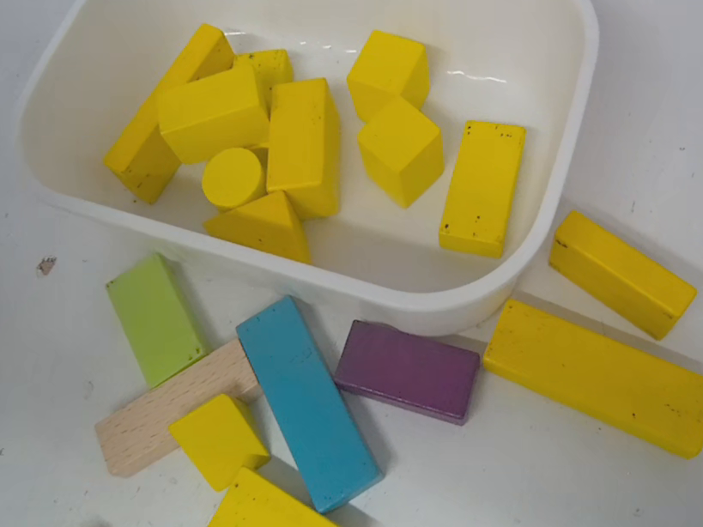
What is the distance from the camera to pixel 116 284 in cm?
29.2

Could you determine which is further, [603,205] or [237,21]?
[237,21]

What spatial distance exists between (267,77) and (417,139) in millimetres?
99

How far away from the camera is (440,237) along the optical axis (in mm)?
274

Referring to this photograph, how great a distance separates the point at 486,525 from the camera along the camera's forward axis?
0.232 metres

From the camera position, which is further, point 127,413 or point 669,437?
point 127,413

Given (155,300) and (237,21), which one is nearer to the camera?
(155,300)

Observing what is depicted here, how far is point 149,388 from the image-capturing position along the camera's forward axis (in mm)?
281

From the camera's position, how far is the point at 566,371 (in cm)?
23.8

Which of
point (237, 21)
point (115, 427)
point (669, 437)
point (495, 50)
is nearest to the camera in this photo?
point (669, 437)

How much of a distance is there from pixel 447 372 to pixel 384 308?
0.053m

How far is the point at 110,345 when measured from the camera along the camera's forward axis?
0.960 ft

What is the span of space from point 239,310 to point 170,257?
0.046 meters

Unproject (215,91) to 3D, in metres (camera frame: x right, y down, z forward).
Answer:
(-0.066, -0.077, 0.291)

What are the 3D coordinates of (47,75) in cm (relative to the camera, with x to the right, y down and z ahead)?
(-14.7, -8.4, 29.0)

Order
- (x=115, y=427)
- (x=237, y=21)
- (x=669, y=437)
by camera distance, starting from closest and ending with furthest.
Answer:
(x=669, y=437), (x=115, y=427), (x=237, y=21)

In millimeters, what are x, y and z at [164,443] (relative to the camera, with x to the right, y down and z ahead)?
(-84, 77, 257)

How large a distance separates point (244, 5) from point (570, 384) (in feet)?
0.848

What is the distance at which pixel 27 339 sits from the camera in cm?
30.2

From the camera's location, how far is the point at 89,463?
0.885 feet

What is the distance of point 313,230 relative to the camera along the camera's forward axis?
0.976ft

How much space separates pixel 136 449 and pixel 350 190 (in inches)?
6.19

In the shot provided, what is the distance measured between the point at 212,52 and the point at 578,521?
279 millimetres
